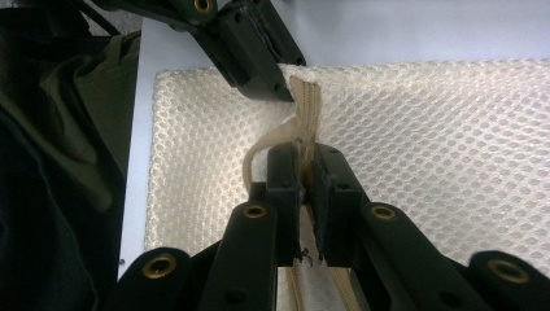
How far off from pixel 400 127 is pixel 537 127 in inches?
2.26

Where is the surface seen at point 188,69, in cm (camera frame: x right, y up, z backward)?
(-4.3, 4.4, -14.2)

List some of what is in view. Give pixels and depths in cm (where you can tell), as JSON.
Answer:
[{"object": "dark sleeve", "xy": [59, 161], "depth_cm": 17.9}, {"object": "mesh", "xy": [420, 130]}]

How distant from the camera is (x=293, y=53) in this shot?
0.370ft

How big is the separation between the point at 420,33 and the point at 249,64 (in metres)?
0.108

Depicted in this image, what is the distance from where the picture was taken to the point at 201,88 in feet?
0.445

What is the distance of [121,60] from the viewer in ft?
0.692

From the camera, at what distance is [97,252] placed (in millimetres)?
184

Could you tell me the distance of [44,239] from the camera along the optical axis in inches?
6.66

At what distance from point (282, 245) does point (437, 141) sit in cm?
9.4

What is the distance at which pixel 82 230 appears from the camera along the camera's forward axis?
0.590 feet

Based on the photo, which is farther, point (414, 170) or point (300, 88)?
point (414, 170)

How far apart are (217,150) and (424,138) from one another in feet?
0.308

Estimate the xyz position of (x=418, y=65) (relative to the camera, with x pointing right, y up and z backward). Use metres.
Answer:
(0.070, 0.044, -0.136)

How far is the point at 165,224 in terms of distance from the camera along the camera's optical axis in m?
0.126

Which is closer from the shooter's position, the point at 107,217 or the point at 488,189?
the point at 488,189

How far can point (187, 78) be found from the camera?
0.137 metres

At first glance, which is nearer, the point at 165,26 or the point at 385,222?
the point at 385,222
